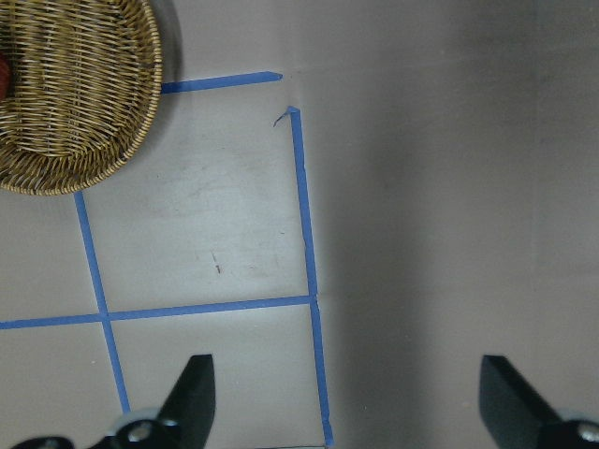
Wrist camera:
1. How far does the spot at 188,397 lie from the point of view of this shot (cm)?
about 12.1 centimeters
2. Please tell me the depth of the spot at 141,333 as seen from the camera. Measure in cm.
about 49.2 centimeters
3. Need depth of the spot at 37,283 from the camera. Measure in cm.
about 48.1 centimeters
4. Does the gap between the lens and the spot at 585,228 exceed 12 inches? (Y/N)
Y
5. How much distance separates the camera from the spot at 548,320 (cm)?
about 47.5 centimeters
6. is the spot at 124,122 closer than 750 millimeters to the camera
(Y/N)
Y
